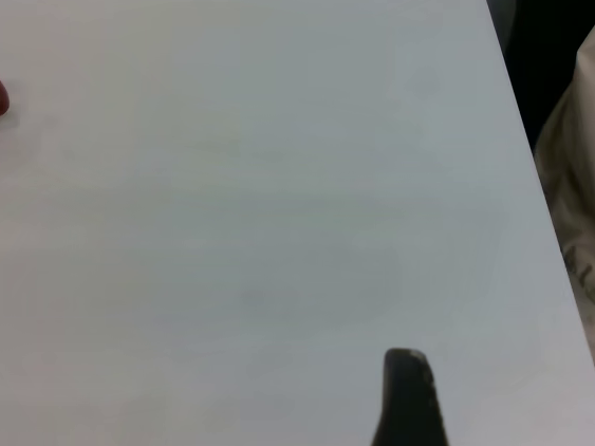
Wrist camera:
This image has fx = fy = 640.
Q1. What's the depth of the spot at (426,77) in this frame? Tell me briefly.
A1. 62.4 centimeters or so.

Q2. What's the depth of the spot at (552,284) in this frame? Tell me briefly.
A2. 53.4 centimeters or so.

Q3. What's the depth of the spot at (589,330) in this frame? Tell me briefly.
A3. 67.3 centimeters or so.

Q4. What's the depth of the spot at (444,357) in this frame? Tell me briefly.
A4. 49.2 centimeters or so.

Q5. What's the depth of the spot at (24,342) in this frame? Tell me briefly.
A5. 46.4 centimeters or so.

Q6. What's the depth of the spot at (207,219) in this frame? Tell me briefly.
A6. 52.5 centimeters or so.

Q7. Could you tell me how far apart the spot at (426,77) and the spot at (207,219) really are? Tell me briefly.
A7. About 26.1 centimeters, straight-line.

